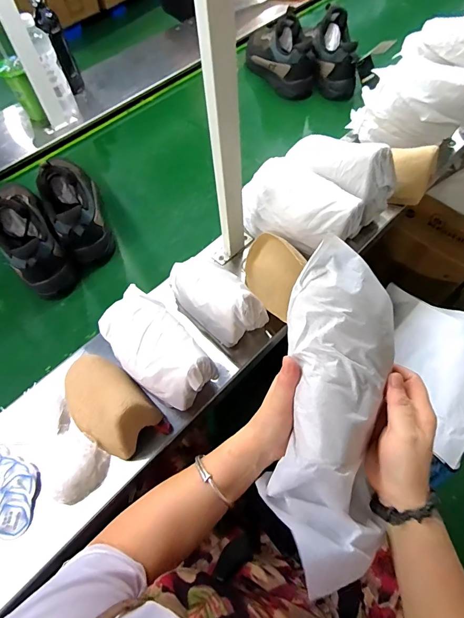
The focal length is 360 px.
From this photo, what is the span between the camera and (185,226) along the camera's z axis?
79.0 cm

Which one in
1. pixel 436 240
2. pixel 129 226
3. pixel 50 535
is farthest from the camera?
pixel 436 240

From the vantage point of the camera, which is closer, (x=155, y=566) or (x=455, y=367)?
(x=155, y=566)

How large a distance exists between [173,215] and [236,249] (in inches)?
7.81

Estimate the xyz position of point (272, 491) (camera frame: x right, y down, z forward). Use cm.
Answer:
(4.2, 18.9, 37.0)

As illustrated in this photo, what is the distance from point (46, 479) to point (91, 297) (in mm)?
335

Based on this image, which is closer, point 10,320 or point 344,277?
point 344,277

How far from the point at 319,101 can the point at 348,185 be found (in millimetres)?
551

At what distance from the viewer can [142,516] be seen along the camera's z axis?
0.386m

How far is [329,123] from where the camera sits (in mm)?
984

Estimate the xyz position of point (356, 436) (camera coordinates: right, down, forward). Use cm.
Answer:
(11.5, 11.7, 32.7)

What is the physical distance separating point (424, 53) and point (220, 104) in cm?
58.5

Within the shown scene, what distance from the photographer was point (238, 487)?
38.8 cm

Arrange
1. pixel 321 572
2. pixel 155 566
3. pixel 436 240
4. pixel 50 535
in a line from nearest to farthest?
pixel 321 572 < pixel 155 566 < pixel 50 535 < pixel 436 240

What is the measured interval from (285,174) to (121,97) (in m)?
0.720

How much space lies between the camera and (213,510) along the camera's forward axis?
38.1 centimetres

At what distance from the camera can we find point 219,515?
1.261ft

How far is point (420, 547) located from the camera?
12.33 inches

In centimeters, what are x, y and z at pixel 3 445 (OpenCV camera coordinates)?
(-34.8, 20.8, 54.3)

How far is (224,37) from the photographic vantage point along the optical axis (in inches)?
15.80

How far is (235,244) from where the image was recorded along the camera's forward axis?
690 mm

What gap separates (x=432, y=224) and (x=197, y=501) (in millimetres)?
1105

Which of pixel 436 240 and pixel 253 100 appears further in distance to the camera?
pixel 436 240
